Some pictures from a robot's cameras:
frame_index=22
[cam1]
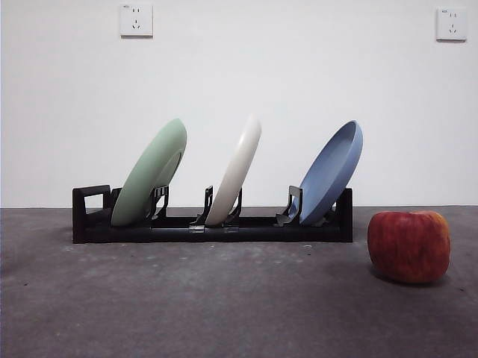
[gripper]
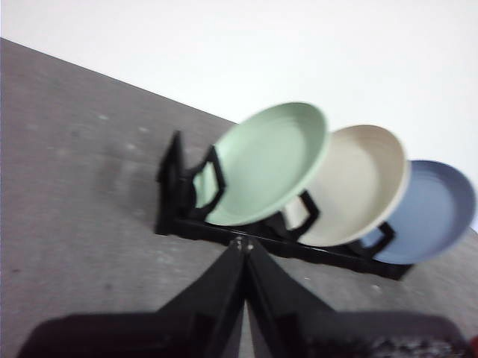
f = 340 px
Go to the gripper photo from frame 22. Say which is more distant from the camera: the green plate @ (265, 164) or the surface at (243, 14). The surface at (243, 14) is more distant.
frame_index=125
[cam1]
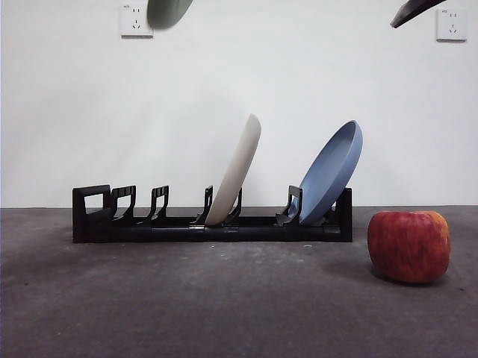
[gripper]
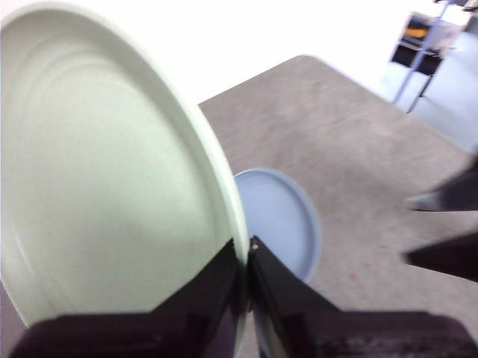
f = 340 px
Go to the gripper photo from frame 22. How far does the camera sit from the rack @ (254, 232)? Approximately 44.0 cm.
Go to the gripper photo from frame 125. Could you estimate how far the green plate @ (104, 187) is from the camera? Close to 17.1 cm.
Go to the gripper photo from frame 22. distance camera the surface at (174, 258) About 36.3 cm from the camera.
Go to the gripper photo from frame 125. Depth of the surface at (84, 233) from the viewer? That's 18.8 cm.
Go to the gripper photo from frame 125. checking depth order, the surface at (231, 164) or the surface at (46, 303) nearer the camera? The closer one is the surface at (46, 303).
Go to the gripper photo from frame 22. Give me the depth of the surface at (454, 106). 91.9 cm.
